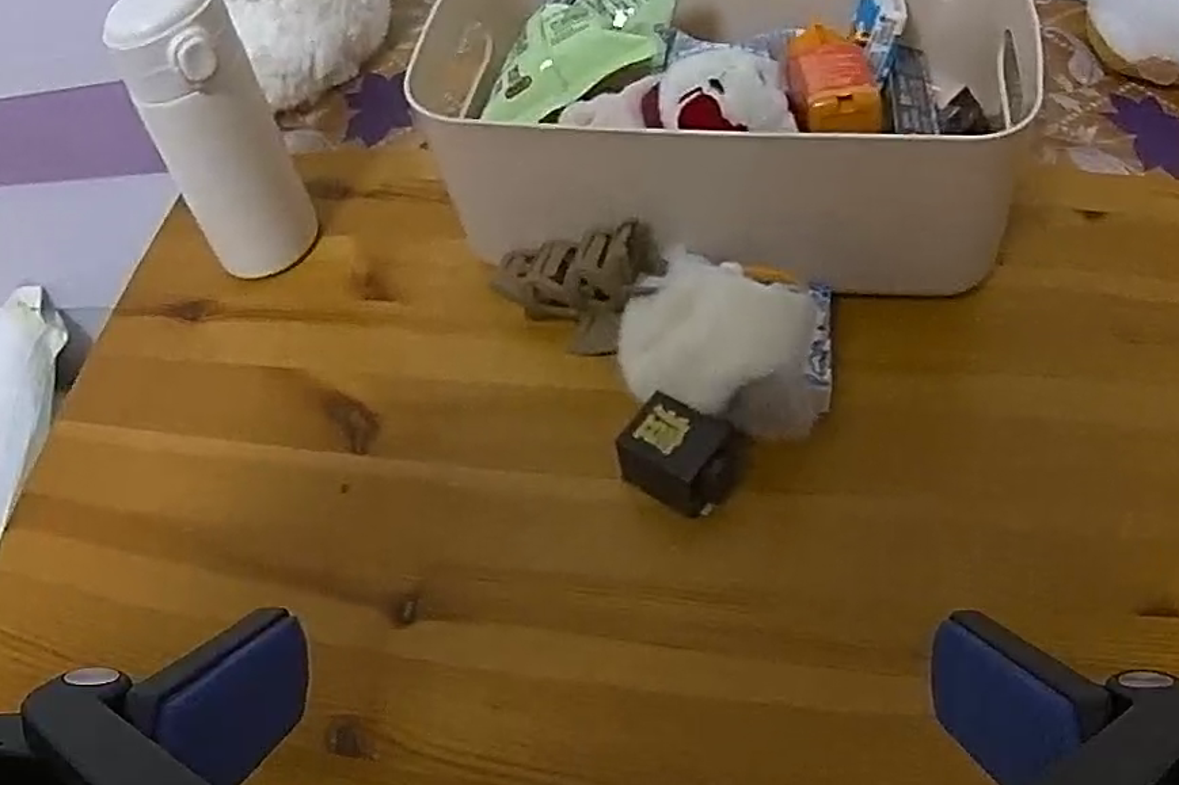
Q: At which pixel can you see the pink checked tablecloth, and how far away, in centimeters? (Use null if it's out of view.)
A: null
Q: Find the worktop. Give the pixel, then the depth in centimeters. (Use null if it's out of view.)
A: column 505, row 655, 41 centimetres
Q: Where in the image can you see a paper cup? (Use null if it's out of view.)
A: null
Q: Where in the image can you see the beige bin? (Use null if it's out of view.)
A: column 723, row 208
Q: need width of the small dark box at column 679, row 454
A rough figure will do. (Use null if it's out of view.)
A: 5 centimetres
